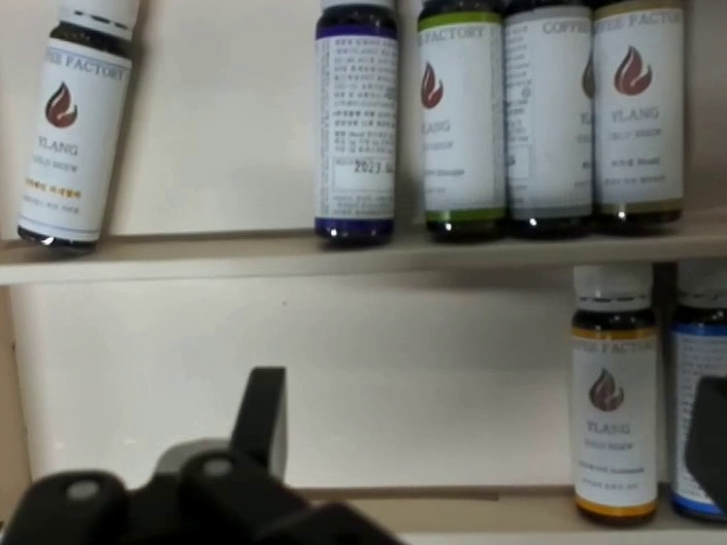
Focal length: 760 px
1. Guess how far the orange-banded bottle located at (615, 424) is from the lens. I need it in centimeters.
Roughly 21.9 centimeters.
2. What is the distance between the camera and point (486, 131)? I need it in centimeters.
About 21.2 centimeters from the camera.
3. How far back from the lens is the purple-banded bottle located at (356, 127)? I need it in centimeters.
Somewhere near 21.4 centimeters.
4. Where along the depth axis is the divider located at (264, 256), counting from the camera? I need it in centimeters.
I'd estimate 22.0 centimeters.
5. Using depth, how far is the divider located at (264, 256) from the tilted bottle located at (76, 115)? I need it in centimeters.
Around 6.7 centimeters.
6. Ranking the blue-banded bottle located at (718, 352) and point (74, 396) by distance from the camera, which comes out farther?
Point (74, 396).
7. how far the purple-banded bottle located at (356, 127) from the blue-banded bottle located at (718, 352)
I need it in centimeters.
Close to 12.0 centimeters.
